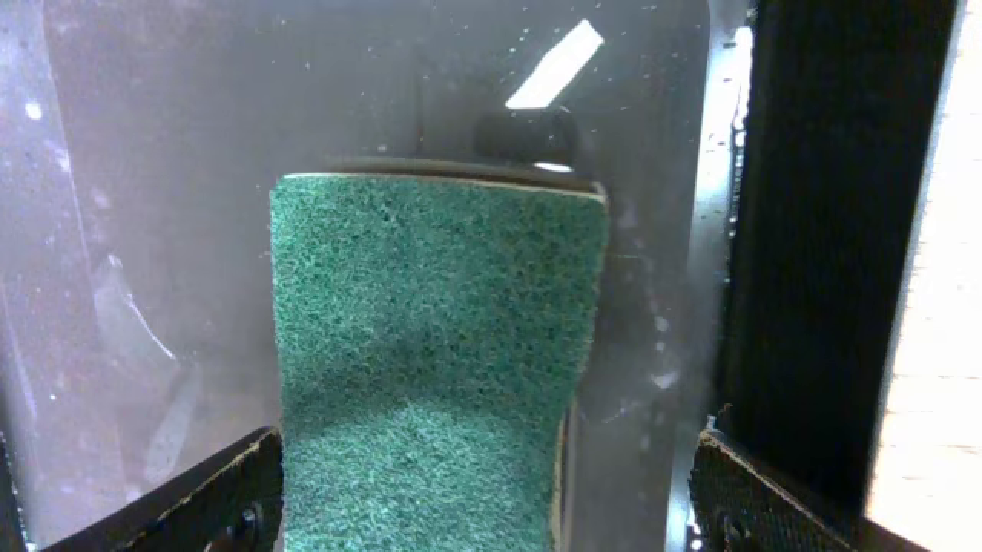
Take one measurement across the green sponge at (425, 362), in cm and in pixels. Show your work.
Actual size ≈ 5.2 cm
Endpoints: (280, 362), (583, 364)
Size in the image = sqrt((583 - 280)^2 + (364 - 362)^2) = 303 px
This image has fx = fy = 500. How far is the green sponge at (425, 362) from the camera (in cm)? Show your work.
Distance = focal length * actual size / size in the image = 500 * 5.2 / 303 = 8.6 cm
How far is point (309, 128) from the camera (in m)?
0.105
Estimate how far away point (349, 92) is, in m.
0.103
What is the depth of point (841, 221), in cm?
8.2
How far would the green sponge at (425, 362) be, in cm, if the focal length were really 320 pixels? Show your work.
Distance = focal length * actual size / size in the image = 320 * 5.2 / 303 = 5.5 cm
